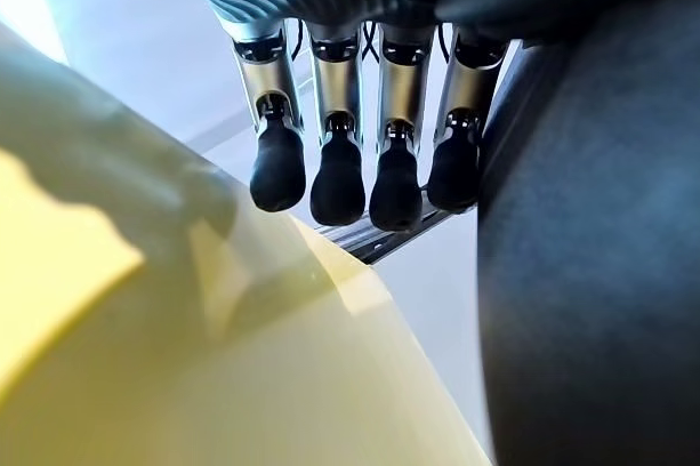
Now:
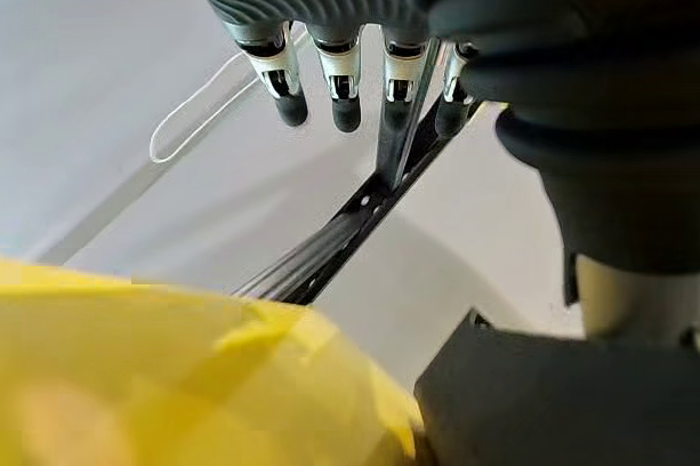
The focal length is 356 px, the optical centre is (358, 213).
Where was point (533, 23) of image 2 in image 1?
on the gripper
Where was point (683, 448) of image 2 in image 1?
on the gripper
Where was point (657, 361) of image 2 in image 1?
on the gripper
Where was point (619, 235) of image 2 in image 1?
on the gripper
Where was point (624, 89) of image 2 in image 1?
on the gripper
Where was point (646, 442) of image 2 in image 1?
on the gripper
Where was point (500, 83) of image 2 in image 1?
on the gripper
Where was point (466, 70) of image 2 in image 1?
on the gripper
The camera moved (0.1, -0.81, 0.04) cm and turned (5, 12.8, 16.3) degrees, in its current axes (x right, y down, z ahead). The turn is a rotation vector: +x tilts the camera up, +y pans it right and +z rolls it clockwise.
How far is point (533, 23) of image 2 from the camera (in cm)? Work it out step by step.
Match in image 1: it moves with the camera, so can't triangulate
Depth by eye ≈ 5.6 cm
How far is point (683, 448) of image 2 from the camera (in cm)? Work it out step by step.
Match in image 1: it moves with the camera, so can't triangulate
Depth by eye ≈ 3.7 cm
